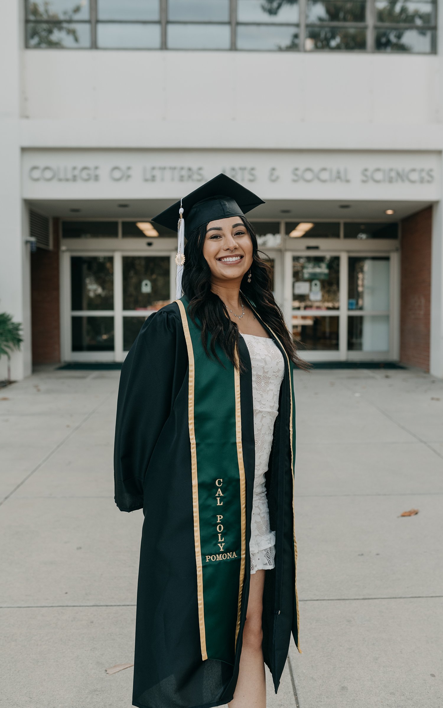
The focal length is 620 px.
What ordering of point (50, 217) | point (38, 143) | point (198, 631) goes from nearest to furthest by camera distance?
point (198, 631)
point (38, 143)
point (50, 217)

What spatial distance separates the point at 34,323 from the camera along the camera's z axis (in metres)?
13.3

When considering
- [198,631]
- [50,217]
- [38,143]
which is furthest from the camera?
[50,217]

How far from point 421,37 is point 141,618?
1188cm

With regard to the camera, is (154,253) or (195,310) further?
(154,253)

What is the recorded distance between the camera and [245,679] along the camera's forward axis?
6.48 feet

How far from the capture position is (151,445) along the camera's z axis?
1.90 metres

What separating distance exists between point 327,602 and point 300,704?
81 centimetres

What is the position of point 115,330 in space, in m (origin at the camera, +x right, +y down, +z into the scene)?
(-2.31, -0.52, 13.44)

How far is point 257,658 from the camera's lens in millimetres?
2020

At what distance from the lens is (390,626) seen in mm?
2912

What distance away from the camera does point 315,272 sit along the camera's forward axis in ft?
44.2

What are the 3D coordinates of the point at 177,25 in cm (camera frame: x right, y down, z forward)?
(-77, -578, 1082)

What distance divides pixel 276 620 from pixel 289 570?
0.16 metres

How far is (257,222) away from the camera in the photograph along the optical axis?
13.6 metres

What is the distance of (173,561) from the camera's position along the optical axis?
1833mm

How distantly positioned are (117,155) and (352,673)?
9.80 metres

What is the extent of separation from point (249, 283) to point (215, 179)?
1.42 ft

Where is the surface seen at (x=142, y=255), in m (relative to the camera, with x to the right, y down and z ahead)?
(-1.71, -2.15, 13.36)

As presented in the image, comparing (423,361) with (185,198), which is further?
(423,361)

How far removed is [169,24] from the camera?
35.4 feet

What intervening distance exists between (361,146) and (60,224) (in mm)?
6422

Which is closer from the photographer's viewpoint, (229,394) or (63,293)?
(229,394)
